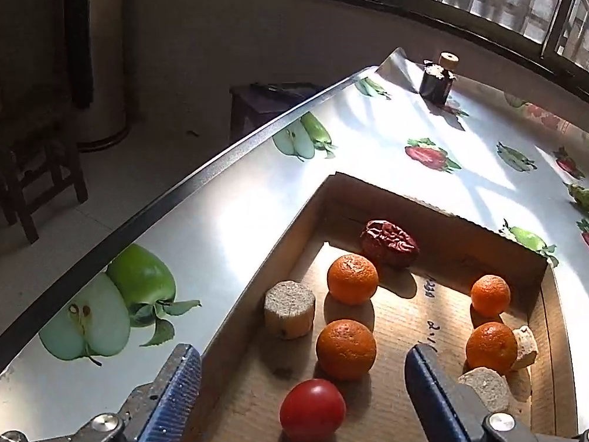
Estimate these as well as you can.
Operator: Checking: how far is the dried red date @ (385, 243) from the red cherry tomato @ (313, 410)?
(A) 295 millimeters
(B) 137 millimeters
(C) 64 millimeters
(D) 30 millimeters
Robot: B
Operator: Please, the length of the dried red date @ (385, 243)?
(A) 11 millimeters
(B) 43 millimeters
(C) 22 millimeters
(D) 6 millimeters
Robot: B
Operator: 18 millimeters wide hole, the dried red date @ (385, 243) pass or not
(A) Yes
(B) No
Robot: B
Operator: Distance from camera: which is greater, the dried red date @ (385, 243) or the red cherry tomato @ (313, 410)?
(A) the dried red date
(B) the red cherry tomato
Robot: A
